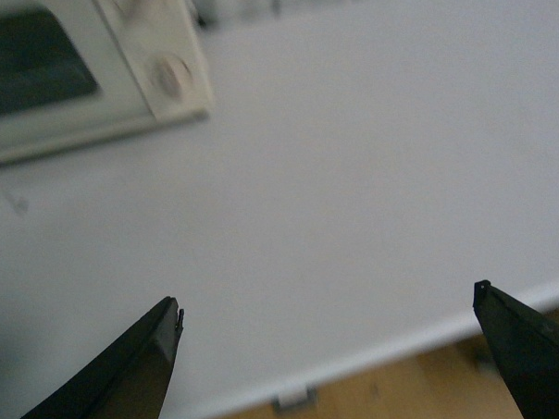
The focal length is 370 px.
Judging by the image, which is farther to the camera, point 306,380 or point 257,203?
point 257,203

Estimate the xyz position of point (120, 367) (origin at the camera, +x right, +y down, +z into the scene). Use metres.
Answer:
(-0.032, 0.032, 0.072)

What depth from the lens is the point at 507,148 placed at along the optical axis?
38.5cm

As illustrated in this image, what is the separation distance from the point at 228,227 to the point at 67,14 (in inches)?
8.48

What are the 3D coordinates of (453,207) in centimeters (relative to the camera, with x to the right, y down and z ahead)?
(16.5, -0.2, 34.8)

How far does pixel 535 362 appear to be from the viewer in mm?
78

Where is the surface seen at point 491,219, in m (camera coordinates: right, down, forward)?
(0.194, 0.009, 0.333)

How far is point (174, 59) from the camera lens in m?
0.33

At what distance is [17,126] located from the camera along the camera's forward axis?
35.2 centimetres

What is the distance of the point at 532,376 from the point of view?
0.08 meters

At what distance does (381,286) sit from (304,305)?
67mm

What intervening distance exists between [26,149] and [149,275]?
0.18 meters

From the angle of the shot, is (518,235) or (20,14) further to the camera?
(518,235)

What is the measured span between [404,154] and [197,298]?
0.26m

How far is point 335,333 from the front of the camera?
0.29m

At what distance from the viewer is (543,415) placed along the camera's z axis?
76mm

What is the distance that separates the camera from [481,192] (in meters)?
0.35

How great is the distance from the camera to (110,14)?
0.940 feet

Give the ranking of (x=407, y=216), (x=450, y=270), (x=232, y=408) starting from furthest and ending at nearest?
(x=407, y=216)
(x=450, y=270)
(x=232, y=408)

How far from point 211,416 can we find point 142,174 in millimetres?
263

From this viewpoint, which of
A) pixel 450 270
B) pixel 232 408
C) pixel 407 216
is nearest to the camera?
pixel 232 408
